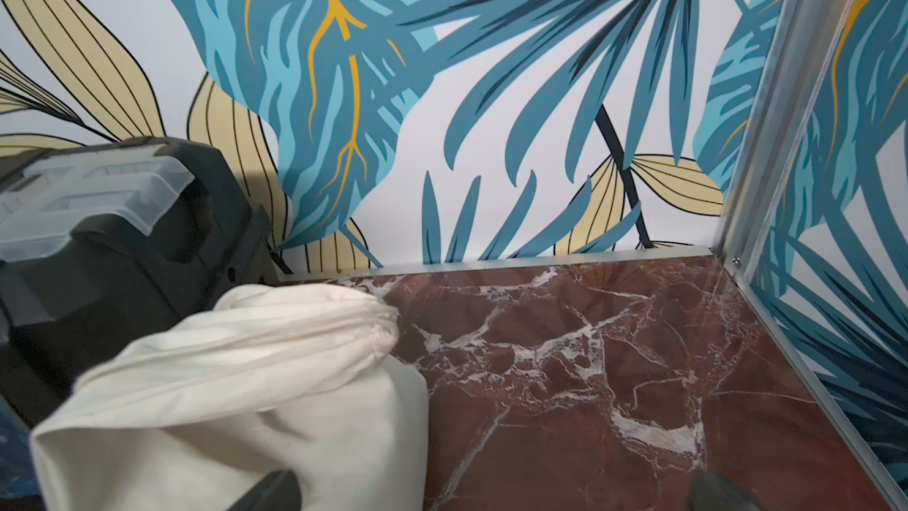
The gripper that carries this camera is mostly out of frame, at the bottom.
### Compute the distance along the gripper's forward axis from the finger tips to the black toolbox located at (41, 251).
(A) 23.3 centimeters
(B) 6.0 centimeters
(C) 11.8 centimeters
C

### Q: lateral offset of the black toolbox located at (41, 251) from the end effector's fingertips.
(A) left: 22.4 centimeters
(B) right: 22.4 centimeters
A

